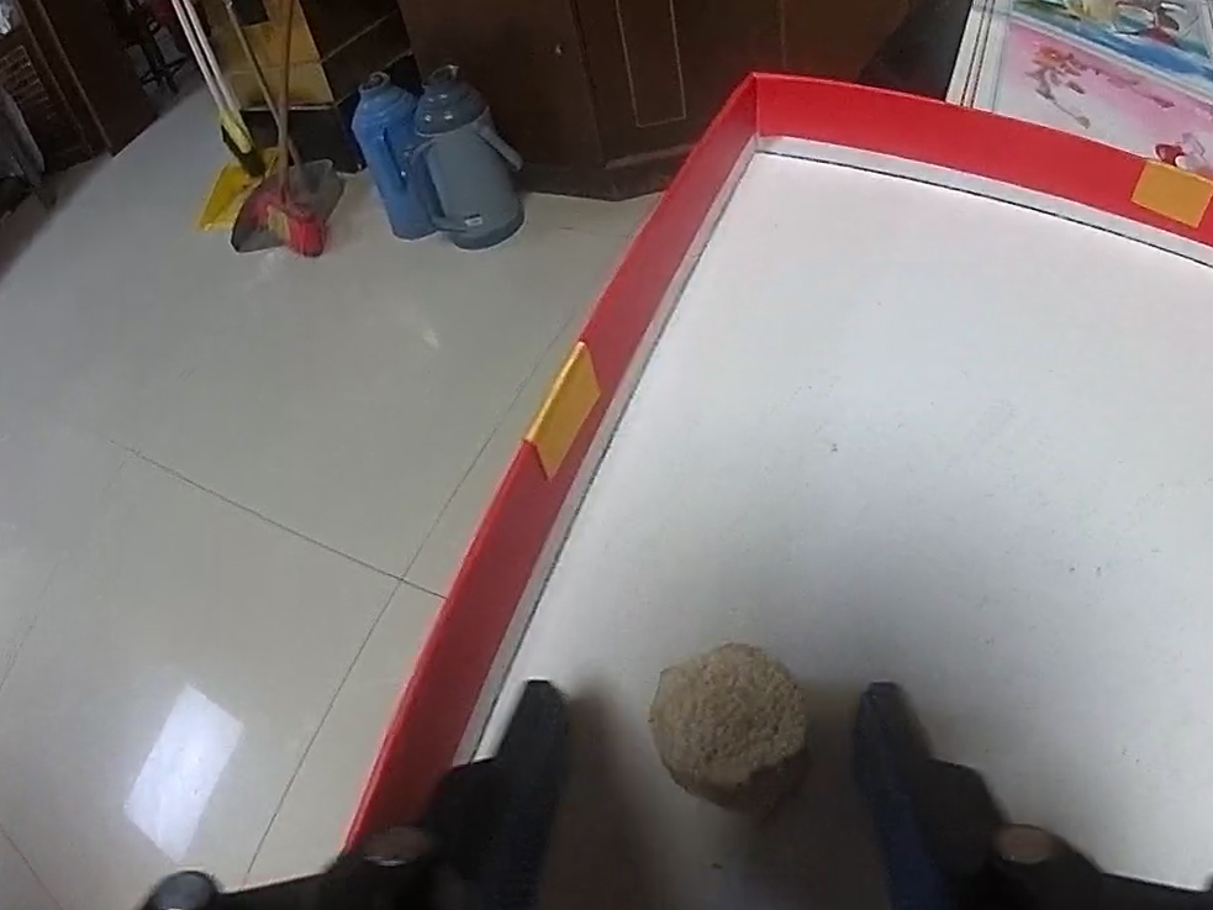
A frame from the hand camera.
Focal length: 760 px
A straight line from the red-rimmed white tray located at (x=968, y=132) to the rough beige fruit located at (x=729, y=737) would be 18 cm long.
